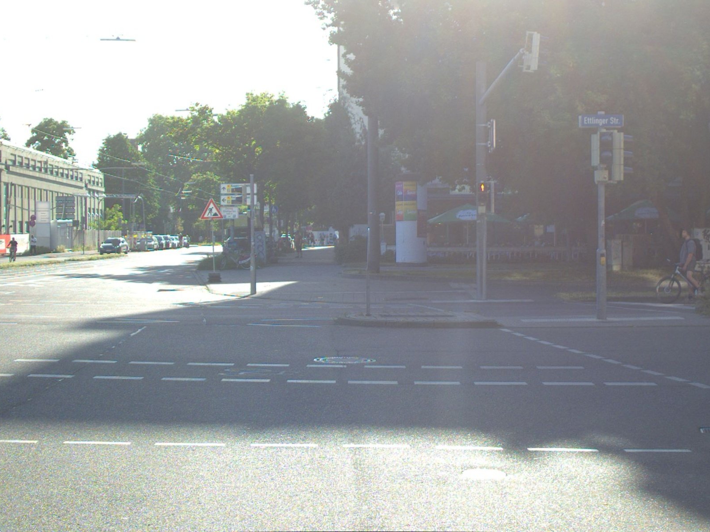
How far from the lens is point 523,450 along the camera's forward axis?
1152 cm

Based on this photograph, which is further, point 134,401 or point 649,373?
point 649,373

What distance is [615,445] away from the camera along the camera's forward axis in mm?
11885

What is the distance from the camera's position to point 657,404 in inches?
583

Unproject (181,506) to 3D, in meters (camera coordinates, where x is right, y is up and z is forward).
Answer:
(-1.01, -1.40, 8.91)

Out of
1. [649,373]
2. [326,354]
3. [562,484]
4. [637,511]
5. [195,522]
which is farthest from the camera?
[326,354]

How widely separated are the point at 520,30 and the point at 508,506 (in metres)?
36.6

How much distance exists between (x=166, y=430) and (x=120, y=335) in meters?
10.3

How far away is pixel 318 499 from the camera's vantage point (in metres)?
9.18

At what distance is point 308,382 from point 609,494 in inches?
282

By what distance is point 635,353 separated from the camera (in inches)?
786

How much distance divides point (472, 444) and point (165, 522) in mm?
3954

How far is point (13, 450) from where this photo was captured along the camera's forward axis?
11.0 m

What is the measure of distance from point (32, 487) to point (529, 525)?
3.15 m

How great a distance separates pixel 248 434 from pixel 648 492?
367cm

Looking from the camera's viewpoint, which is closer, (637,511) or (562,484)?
(637,511)

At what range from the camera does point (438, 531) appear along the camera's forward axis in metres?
8.26

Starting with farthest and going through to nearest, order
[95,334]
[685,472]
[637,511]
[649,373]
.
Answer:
[95,334], [649,373], [685,472], [637,511]

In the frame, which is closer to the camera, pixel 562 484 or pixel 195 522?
pixel 195 522

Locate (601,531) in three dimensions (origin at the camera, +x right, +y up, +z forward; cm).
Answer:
(136, -146, 841)

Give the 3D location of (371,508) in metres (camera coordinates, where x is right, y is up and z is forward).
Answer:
(0.10, -1.42, 8.97)

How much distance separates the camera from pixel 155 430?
12.3 metres

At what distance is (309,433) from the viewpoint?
40.0ft
